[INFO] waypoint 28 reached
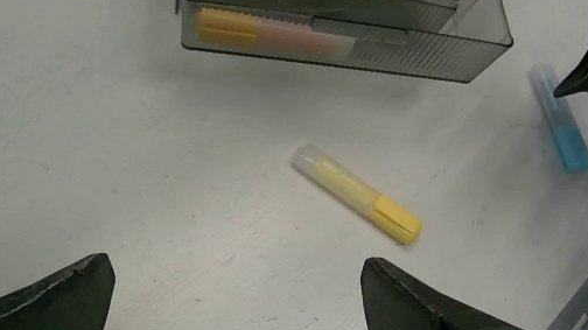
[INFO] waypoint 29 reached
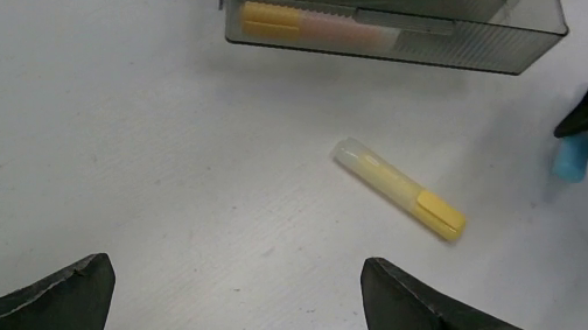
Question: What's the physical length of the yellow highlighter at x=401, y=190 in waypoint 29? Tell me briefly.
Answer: Roughly 12.0 centimetres at its longest.

